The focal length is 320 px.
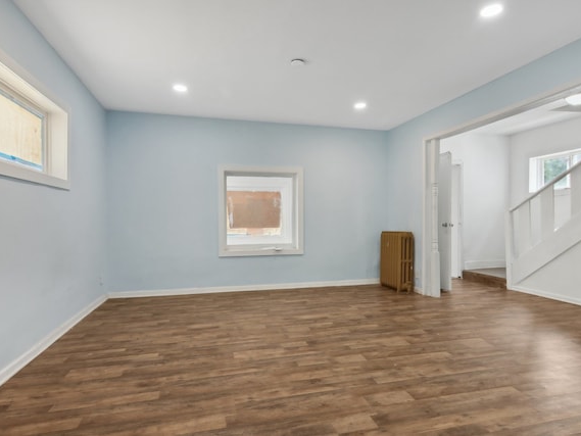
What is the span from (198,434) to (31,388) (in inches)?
49.1

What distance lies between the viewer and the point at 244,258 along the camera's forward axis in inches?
190

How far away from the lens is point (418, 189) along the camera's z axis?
463cm

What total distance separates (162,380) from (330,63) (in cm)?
296

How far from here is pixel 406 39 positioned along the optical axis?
2.61 m

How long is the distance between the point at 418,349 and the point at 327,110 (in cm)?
315

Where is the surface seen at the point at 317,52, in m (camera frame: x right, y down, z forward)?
(0.23, -1.47, 2.83)

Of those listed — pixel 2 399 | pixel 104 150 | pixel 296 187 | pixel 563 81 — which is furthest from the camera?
pixel 296 187

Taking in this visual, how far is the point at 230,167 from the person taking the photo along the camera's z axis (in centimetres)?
476

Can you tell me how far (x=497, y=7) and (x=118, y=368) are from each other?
366 centimetres

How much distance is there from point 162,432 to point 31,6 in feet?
9.36

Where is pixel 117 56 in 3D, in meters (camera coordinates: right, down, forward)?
(-1.57, -1.46, 2.91)

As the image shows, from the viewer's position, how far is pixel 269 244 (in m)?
5.21

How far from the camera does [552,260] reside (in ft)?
14.6

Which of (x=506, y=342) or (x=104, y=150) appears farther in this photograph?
(x=104, y=150)

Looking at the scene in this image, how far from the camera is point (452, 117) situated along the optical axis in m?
3.96

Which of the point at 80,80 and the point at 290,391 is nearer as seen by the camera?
the point at 290,391

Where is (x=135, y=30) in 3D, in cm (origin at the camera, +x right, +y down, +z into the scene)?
(-121, -146, 249)

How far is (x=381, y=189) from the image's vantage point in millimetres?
5352

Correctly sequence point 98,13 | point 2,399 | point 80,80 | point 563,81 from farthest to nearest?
point 80,80 > point 563,81 > point 98,13 > point 2,399

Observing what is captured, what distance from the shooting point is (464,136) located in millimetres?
6199

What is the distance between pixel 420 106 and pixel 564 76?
65.1 inches
